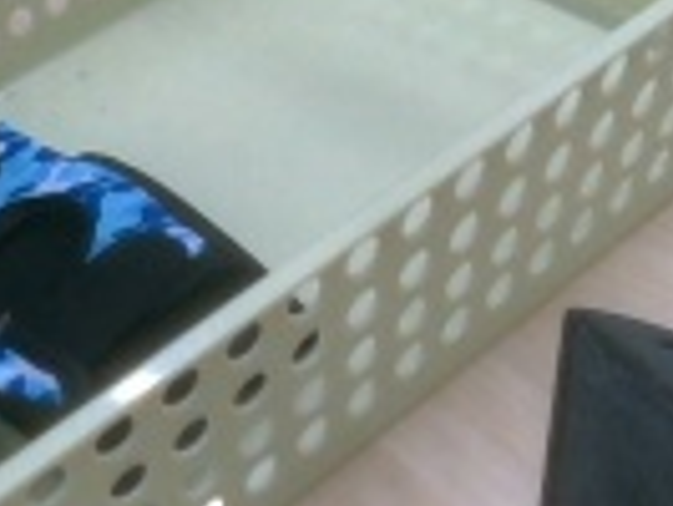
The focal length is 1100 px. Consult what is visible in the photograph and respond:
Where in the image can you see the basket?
(614, 7)

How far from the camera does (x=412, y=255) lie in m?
0.234

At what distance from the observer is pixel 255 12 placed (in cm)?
39.6

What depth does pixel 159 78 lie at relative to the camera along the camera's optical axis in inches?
14.72

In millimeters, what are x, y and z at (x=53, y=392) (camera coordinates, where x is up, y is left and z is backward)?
(-32, 65, -243)

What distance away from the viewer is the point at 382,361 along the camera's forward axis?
0.805 ft

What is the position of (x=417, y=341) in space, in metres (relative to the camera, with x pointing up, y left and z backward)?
(-0.020, -0.017, -0.252)

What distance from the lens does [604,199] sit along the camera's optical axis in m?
0.282

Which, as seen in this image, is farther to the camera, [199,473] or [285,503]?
[285,503]

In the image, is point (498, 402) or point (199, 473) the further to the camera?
point (498, 402)

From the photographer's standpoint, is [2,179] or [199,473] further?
[2,179]

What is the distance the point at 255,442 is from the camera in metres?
0.228

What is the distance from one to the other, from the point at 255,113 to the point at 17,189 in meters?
0.087

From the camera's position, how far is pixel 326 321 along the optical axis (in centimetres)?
21.8

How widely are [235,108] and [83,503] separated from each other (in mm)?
193

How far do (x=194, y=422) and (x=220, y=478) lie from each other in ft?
0.063

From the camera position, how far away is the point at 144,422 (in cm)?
19.2

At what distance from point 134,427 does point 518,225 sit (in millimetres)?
106
